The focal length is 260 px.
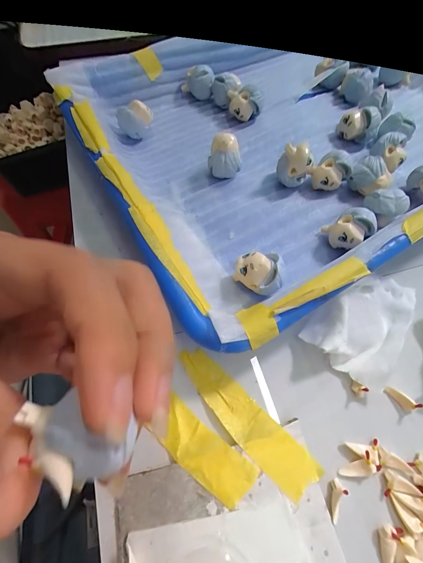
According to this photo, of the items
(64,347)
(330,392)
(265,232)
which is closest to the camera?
(64,347)

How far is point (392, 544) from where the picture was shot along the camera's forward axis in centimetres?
11.1

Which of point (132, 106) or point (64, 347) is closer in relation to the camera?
point (64, 347)

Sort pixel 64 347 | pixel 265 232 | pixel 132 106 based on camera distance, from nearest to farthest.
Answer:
pixel 64 347 → pixel 265 232 → pixel 132 106

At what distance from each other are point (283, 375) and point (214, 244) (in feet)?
0.290

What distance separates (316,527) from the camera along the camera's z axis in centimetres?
11.4

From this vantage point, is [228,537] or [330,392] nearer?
[228,537]

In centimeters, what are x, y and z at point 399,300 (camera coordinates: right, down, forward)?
(11.3, 1.2, 15.9)

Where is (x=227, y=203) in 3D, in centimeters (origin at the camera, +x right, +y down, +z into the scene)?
(1.1, -5.4, 18.4)

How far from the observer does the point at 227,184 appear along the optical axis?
192 mm

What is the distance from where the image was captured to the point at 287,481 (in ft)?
0.392

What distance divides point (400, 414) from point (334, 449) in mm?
40

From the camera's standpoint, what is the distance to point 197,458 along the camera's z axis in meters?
0.123

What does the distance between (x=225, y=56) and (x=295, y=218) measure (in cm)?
18.8

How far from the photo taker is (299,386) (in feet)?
0.461

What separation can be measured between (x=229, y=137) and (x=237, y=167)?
0.064 ft

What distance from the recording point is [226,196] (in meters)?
0.187

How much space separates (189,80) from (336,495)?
304 mm

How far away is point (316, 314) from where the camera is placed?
0.146 meters

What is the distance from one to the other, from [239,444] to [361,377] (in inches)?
2.78

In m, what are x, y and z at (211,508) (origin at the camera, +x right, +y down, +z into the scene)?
(0.000, 0.099, 0.115)

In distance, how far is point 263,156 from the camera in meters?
0.209

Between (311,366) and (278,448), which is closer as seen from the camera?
(278,448)
